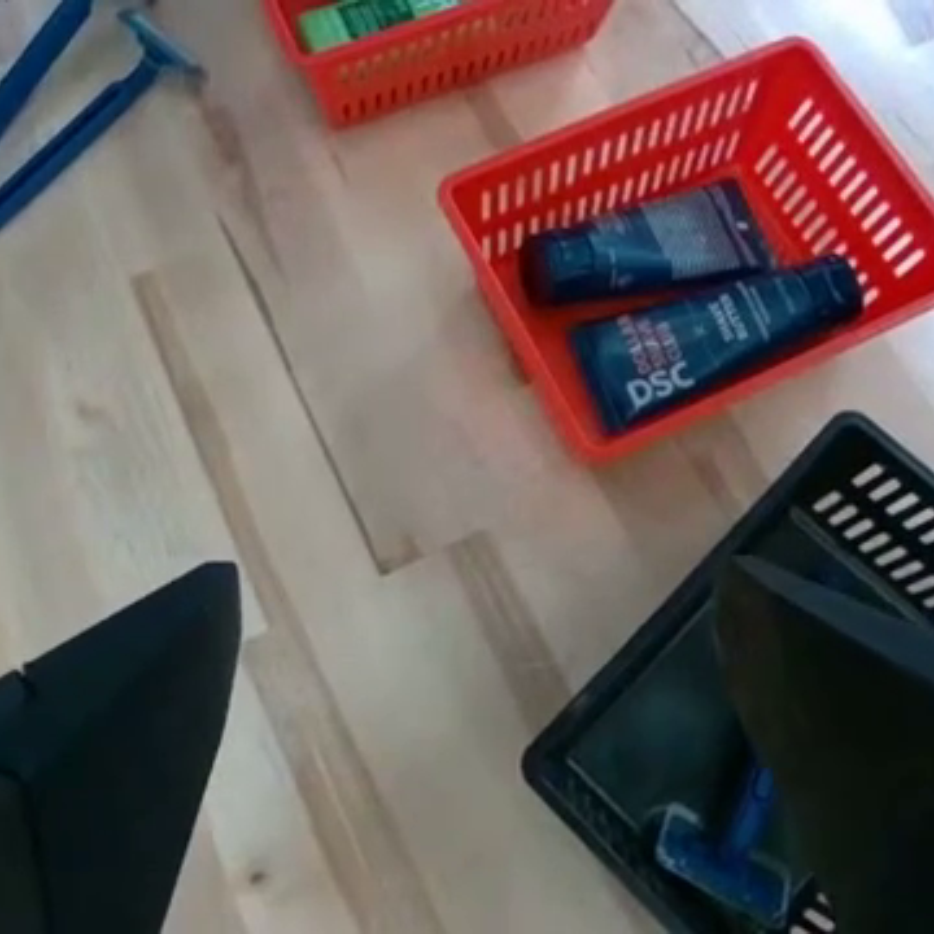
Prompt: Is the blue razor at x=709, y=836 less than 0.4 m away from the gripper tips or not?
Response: yes

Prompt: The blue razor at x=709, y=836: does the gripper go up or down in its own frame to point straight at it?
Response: down

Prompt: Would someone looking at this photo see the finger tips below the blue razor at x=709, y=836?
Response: no

